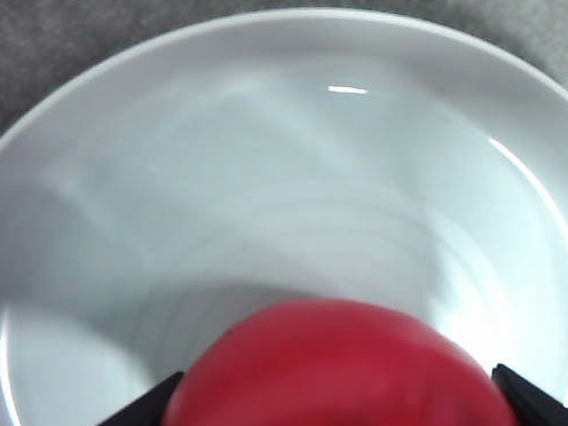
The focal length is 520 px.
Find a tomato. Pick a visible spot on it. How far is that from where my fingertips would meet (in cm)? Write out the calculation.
Where the fingertips would meet: at (347, 383), depth ≈ 12.3 cm
Tomato: at (305, 392), depth ≈ 8.2 cm
Ahead = object depth − fingertip depth = 8.2 − 12.3 = -4.1 cm
Right of the fingertips ≈ -0.7 cm
Down from the fingertips ≈ -0.9 cm
Straight-line distance = √(ahead² + right² + down²) = √((-4.1)² + (-0.7)² + (-0.9)²) = 4.3 cm
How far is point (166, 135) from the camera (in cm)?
11.3
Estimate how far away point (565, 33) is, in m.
0.120
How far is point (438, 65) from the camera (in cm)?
10.9
